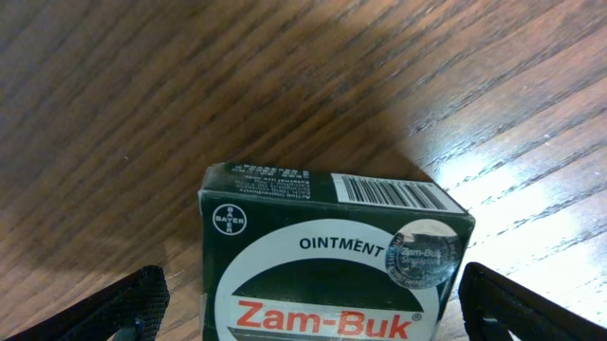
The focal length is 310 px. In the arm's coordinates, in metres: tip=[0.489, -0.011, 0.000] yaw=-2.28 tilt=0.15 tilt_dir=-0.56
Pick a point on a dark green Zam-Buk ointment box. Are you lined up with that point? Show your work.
Dark green Zam-Buk ointment box: at (334, 247)
Going straight down, the gripper lands at: (303, 280)
Gap right in the image ~ 0.007 m
Gap up in the image ~ 0.024 m
Image right, in the arm's axes = (cos(yaw), sin(yaw)) = (cos(-2.28), sin(-2.28)) = (-0.651, -0.759)
Image up, in the arm's axes = (-sin(yaw), cos(yaw)) = (0.759, -0.651)
Move = gap right * image right + gap up * image up = 0.007 * (-0.651, -0.759) + 0.024 * (0.759, -0.651) = (0.014, -0.021) m
New position = tip + move = (0.489, -0.011) + (0.014, -0.021) = (0.503, -0.032) m
Length of the move = sqrt(0.014**2 + (-0.021)**2) = 0.025 m
Lined up (within 0.02 m)? 0.025 >= 0.02, so no
